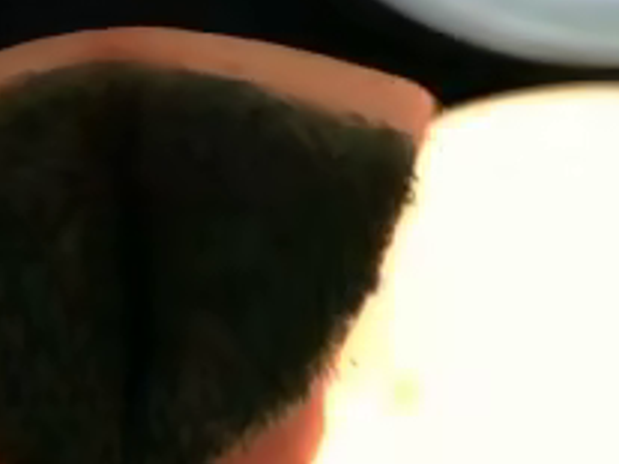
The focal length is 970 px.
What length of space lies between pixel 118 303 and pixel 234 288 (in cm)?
1.0

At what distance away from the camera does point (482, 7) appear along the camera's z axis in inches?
6.45

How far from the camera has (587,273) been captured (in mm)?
178

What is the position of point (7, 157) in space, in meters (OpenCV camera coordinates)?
(-0.026, -0.006, 0.080)

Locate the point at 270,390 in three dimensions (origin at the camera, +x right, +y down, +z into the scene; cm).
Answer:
(-0.4, 1.3, 8.4)

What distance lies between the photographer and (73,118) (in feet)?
0.268

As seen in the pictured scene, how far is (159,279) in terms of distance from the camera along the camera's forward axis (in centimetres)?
8.2

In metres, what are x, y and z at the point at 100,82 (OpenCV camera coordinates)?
(-0.019, -0.013, 0.084)

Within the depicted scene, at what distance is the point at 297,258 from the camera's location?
3.41 inches

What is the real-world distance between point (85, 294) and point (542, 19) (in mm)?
116

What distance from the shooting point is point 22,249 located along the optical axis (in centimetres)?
8.0

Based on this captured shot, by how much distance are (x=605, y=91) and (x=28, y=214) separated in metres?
0.128

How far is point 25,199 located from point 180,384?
2.0cm

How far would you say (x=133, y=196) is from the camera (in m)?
0.082

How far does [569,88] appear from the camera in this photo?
0.593ft

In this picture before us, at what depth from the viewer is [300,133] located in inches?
3.49

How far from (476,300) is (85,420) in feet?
0.327

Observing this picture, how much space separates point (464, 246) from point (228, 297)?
8.9 cm
